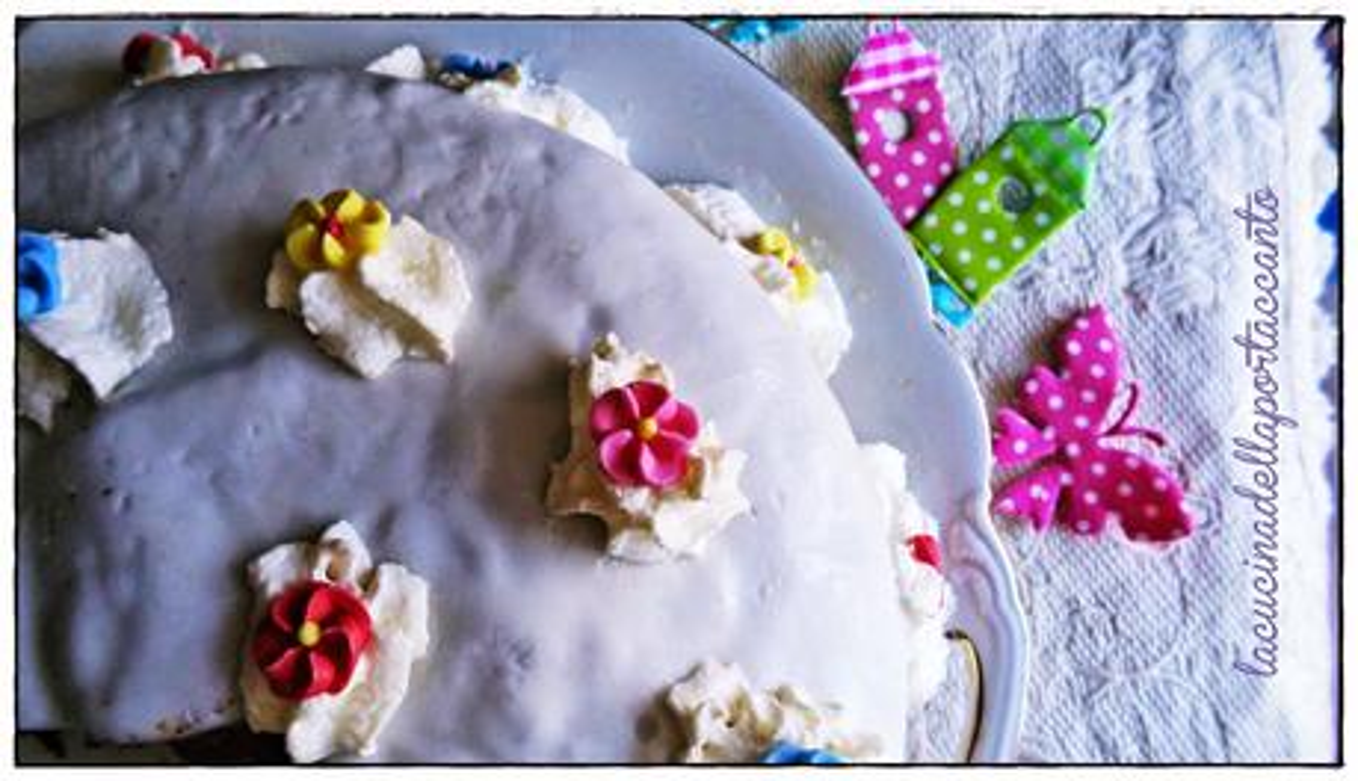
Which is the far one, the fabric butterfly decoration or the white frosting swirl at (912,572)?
the fabric butterfly decoration
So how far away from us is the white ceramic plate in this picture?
approx. 19.0 inches
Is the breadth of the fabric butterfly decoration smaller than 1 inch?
no
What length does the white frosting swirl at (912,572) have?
approx. 1.9 inches
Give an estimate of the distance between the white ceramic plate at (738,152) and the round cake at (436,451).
approx. 4.3 inches
